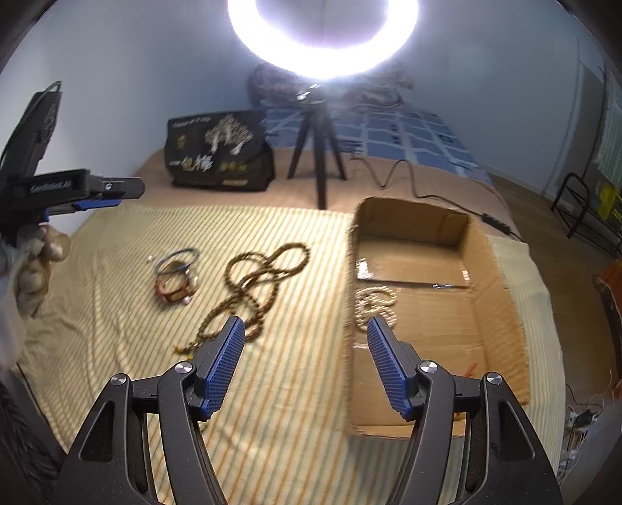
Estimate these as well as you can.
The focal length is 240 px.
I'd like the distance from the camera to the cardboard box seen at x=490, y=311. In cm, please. 20 cm
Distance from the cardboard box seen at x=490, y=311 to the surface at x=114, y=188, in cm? 38 cm
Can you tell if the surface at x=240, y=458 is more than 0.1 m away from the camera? Yep
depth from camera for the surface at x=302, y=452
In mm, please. 153 mm
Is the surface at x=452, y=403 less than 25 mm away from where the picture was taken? Nope
